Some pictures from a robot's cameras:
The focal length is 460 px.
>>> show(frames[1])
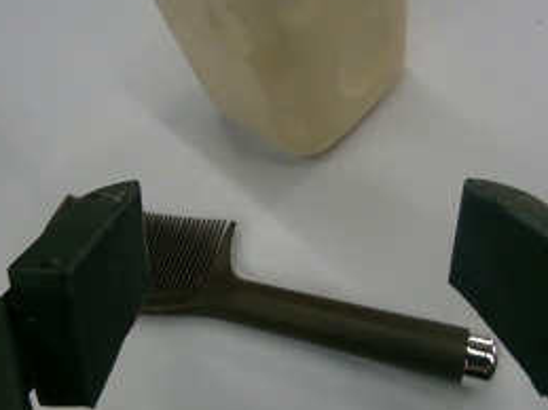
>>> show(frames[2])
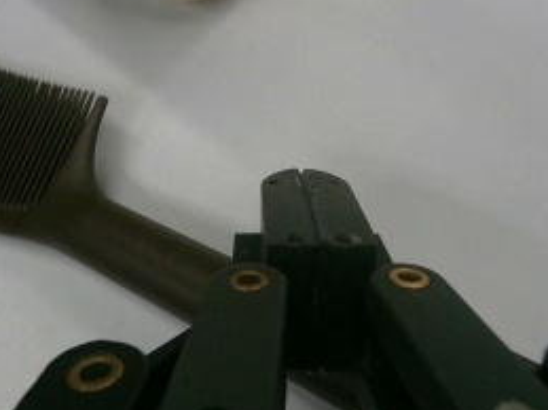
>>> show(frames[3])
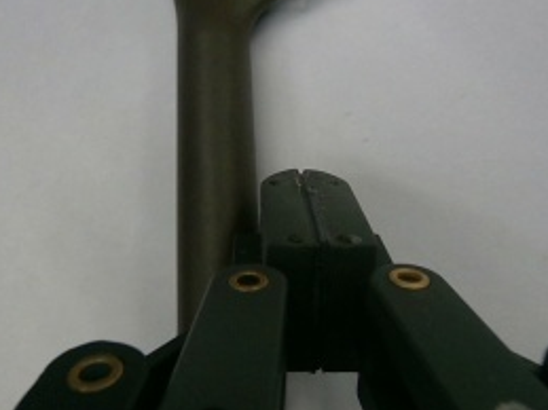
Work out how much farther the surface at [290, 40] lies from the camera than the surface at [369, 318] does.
5.0 centimetres
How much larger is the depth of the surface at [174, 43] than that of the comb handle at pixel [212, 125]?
2.2 centimetres
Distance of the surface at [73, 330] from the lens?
12.4 centimetres
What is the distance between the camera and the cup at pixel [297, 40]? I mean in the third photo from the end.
15.8 centimetres
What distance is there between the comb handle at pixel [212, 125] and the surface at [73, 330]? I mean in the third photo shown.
6.8 centimetres
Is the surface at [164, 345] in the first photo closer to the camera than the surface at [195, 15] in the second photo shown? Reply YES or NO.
NO
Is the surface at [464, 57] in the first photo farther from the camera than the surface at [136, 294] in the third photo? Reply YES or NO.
YES
